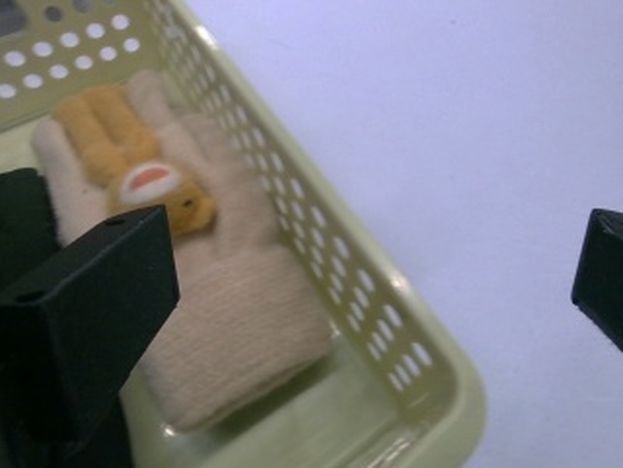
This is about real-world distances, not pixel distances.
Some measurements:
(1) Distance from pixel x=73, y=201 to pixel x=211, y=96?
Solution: ~8.0cm
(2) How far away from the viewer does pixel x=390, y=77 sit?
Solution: ~28.6cm
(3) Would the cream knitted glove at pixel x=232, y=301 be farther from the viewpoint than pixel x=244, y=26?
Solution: no
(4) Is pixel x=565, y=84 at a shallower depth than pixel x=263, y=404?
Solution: no
